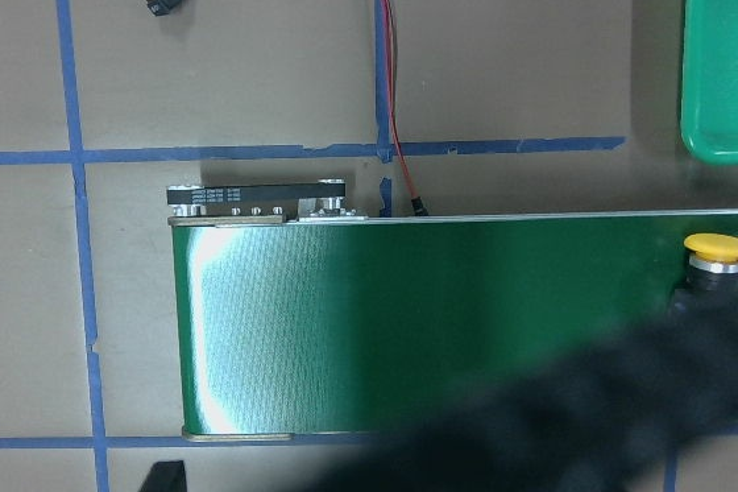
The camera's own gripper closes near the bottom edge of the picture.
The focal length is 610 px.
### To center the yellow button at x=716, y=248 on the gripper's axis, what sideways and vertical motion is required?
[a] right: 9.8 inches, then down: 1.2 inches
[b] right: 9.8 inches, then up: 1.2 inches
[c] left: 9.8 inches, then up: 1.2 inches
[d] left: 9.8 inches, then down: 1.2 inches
[b] right: 9.8 inches, then up: 1.2 inches

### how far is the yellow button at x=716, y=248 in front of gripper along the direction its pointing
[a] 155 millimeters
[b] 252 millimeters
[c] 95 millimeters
[b] 252 millimeters

